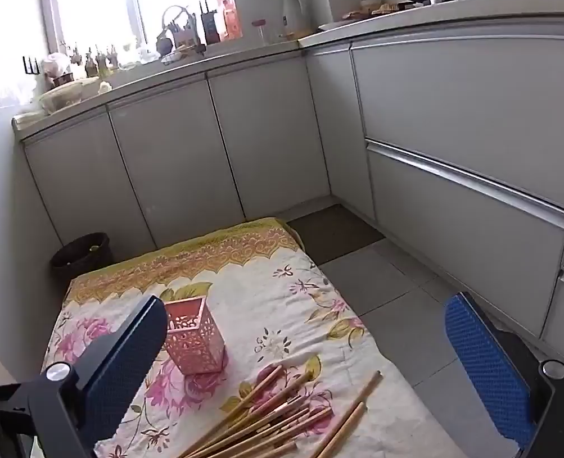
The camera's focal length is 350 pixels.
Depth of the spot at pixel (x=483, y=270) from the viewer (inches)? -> Looks like 28.8 inches.
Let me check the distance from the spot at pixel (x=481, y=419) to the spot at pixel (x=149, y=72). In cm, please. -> Around 194.4 centimetres.
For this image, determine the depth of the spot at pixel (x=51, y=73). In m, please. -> 1.395 metres.
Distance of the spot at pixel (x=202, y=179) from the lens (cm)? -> Somewhere near 136.1 centimetres.
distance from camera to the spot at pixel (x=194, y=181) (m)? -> It's 1.352 metres away.
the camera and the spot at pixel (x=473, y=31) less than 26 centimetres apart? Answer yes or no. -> no
